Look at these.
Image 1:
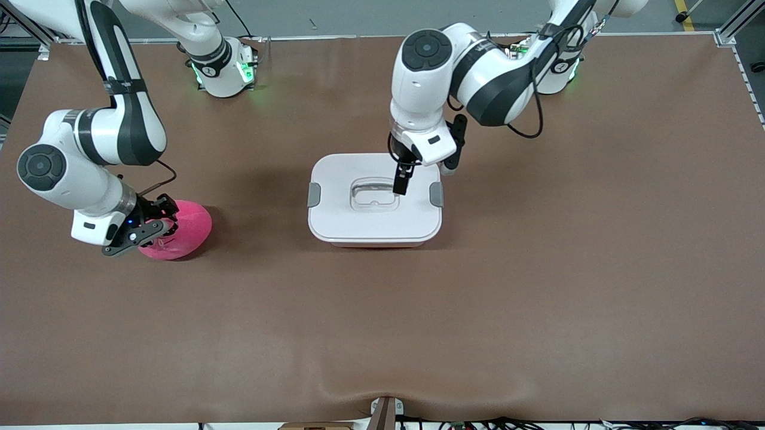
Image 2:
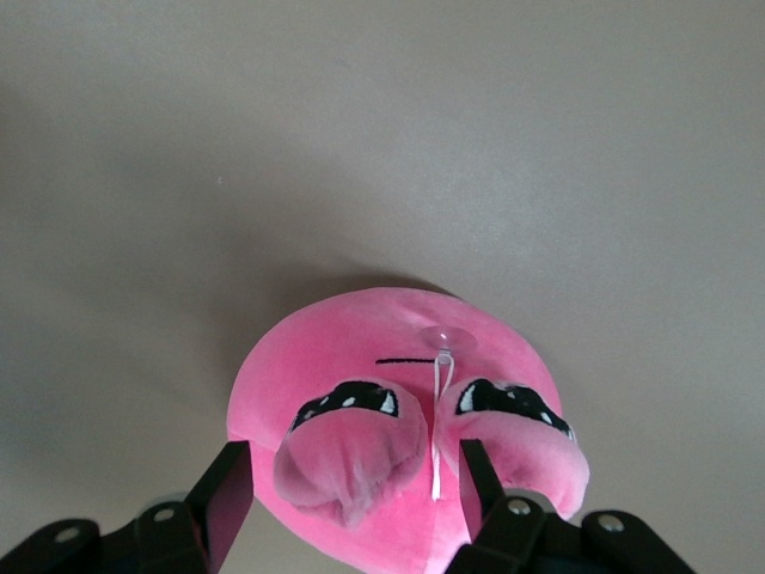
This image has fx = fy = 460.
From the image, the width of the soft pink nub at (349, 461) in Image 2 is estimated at 4.6 cm.
